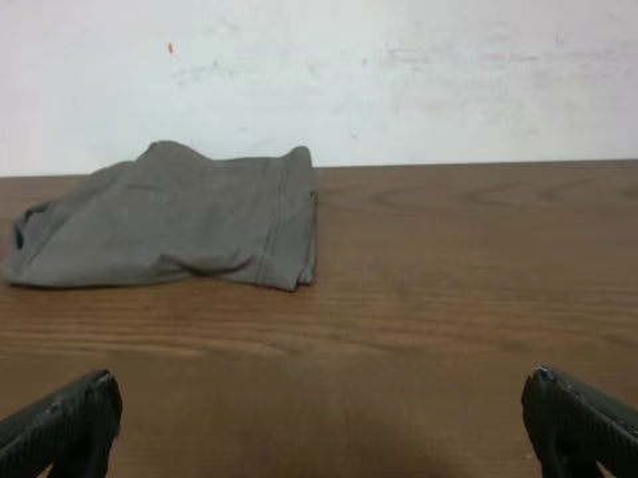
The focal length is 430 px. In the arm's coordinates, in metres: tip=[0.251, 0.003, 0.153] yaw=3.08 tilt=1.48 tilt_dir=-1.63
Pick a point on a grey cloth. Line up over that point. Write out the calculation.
Grey cloth: at (176, 217)
Where the gripper would land: below the image
Error right in the image ≈ -0.151 m
Error up in the image ≈ 0.323 m
Image right, in the arm's axes = (cos(yaw), sin(yaw)) = (cos(3.08), sin(3.08)) = (-0.998, 0.062)
Image up, in the arm's axes = (-sin(yaw), cos(yaw)) = (-0.062, -0.998)
Move = error right × image right + error up × image up = -0.151 × (-0.998, 0.062) + 0.323 × (-0.062, -0.998) = (0.131, -0.332) m
Target = tip + move = (0.251, 0.003) + (0.131, -0.332) = (0.382, -0.329) m
Distance to move = √(0.131² + (-0.332)²) = 0.357 m
Lined up before moving (within 0.02 m)? 0.357 ≥ 0.02, so no
